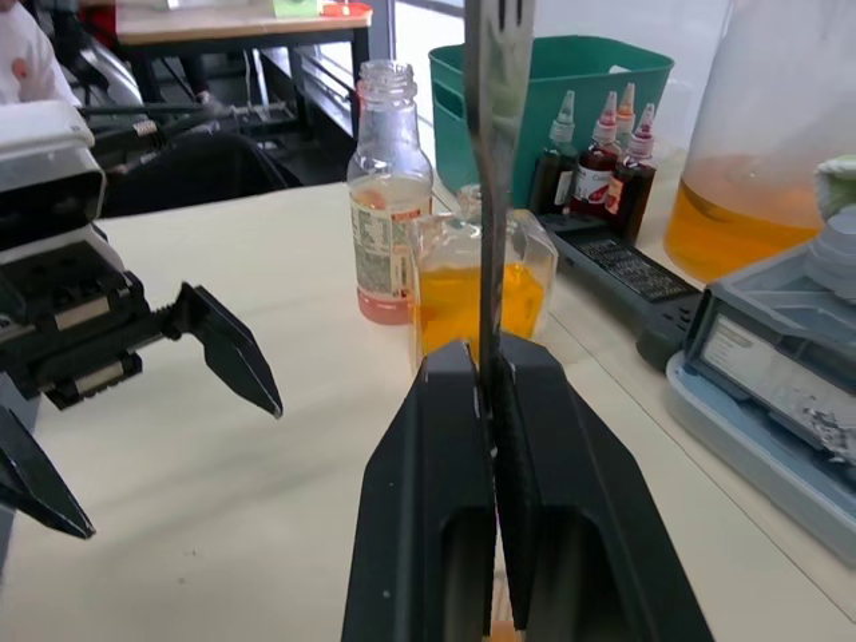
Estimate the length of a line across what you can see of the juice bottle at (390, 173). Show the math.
Real size ≈ 19.4 cm
Opposite edges: (390, 62), (390, 324)
Size in pixels = 324 - 62 = 262 px
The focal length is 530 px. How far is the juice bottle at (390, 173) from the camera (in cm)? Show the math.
Distance = focal length * real size / size in pixels = 530 * 19.4 / 262 = 39.2 cm
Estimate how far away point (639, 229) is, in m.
0.524
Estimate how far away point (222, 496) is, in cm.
30.5
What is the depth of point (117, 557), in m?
0.274
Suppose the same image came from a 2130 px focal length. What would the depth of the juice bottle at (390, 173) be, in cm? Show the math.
Distance = focal length * real size / size in pixels = 2130 * 19.4 / 262 = 157.7 cm
